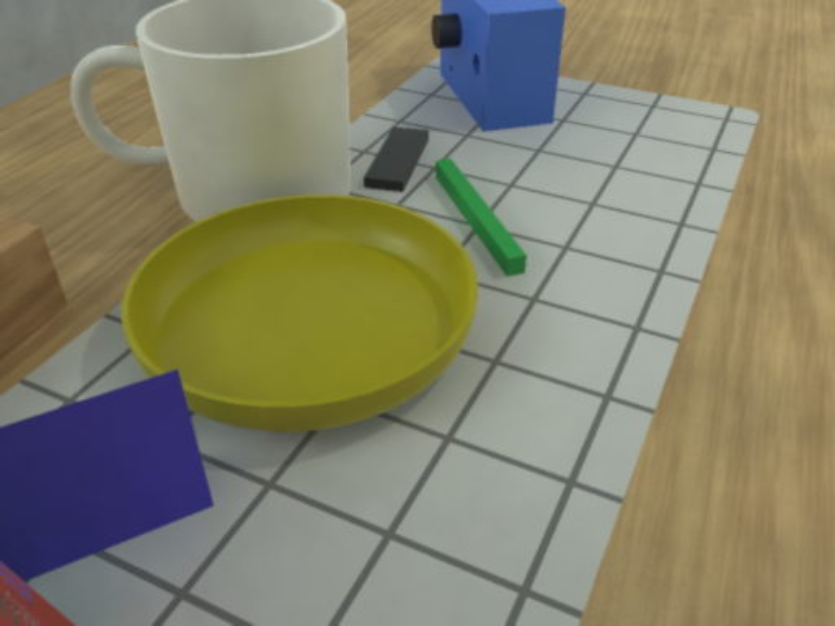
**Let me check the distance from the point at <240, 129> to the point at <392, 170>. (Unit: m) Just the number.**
0.101

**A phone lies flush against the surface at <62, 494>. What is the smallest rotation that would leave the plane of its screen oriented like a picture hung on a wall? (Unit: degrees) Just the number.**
0

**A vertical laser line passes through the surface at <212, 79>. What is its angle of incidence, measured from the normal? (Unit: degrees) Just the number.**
89

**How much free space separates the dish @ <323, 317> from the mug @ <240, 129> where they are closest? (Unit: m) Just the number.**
0.007

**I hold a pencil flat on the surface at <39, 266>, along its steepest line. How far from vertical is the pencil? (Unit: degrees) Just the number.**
0

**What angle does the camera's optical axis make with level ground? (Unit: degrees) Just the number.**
38

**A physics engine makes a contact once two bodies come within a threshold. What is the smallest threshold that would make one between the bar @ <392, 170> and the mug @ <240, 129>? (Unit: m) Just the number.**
0.007

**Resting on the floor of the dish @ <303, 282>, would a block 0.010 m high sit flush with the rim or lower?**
Yes.

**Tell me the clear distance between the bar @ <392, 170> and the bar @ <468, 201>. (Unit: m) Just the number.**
0.013

